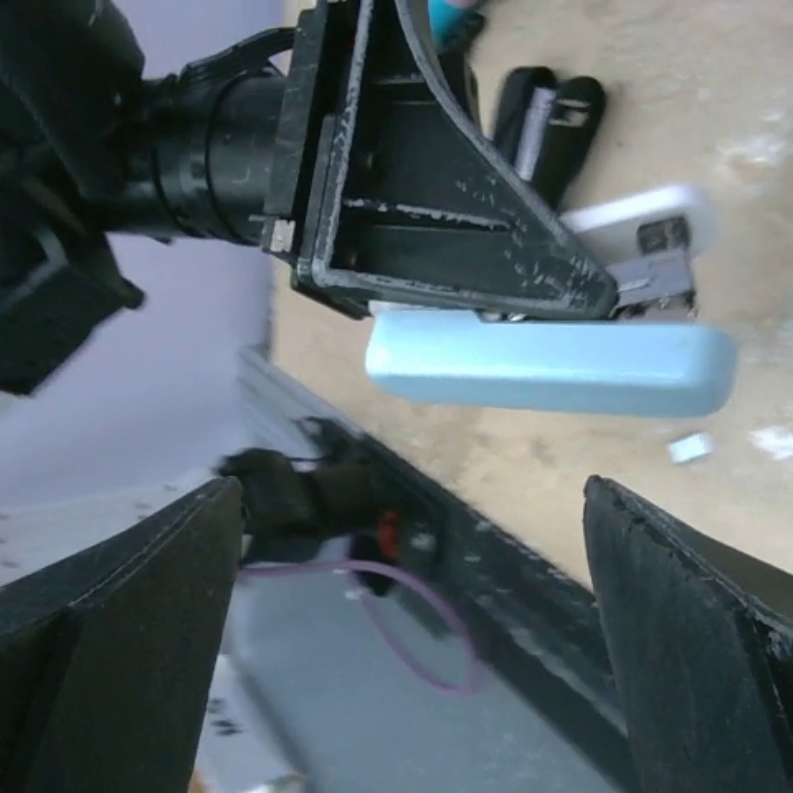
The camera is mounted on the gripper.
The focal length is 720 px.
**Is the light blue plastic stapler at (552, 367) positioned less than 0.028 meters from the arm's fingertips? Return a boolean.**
False

